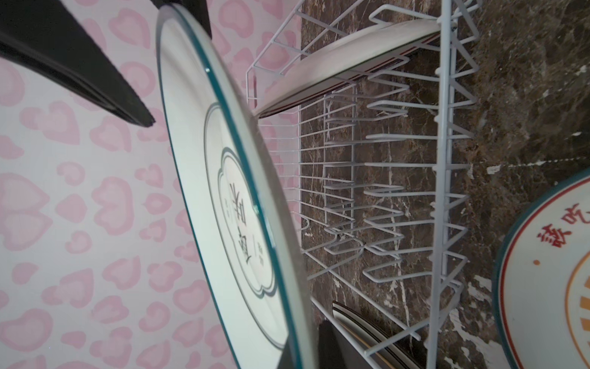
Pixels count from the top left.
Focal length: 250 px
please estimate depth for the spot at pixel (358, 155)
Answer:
The camera is 0.388 meters from the spot at pixel (358, 155).
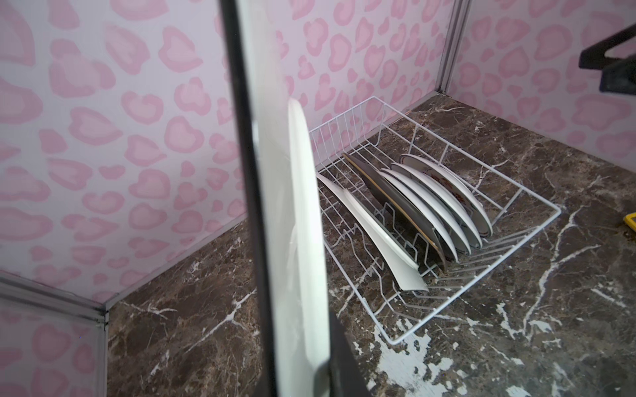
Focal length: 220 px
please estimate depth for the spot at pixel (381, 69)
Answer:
The camera is 0.620 meters from the spot at pixel (381, 69).
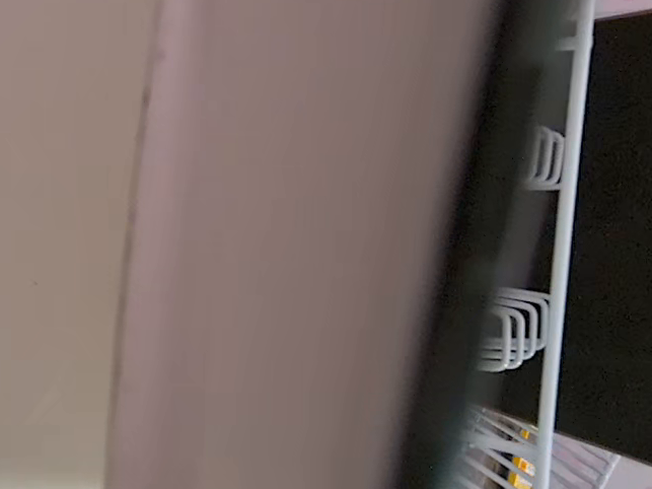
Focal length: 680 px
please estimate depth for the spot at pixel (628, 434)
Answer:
The camera is 0.382 meters from the spot at pixel (628, 434).
